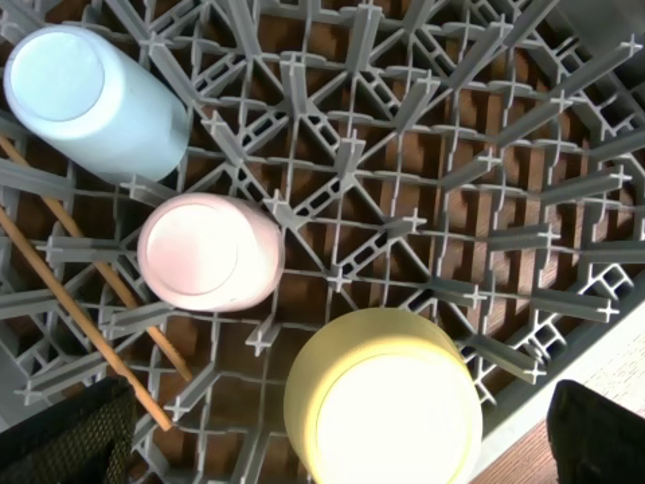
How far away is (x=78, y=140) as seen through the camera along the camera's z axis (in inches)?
8.66

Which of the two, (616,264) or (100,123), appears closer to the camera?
(100,123)

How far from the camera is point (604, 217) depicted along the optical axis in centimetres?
32.1

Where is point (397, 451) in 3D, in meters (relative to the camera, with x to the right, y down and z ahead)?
(0.039, 0.108, 0.223)

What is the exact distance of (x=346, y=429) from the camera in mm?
223

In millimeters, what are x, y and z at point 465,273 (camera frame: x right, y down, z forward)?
(109, 24, 328)

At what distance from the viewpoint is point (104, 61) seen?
216 mm

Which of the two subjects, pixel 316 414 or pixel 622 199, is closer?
pixel 316 414

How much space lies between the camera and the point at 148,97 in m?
0.24

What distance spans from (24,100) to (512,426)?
13.64 inches

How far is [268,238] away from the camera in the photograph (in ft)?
0.80

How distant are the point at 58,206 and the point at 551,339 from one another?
0.36m

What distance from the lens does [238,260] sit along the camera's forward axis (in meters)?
0.21

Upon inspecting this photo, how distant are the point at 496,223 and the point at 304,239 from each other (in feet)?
0.48

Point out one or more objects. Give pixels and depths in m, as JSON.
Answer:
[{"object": "rack", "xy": [519, 202], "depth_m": 0.328}]

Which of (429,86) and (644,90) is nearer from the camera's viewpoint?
(429,86)

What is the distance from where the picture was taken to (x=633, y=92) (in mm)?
318

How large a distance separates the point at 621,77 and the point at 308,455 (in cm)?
34.6
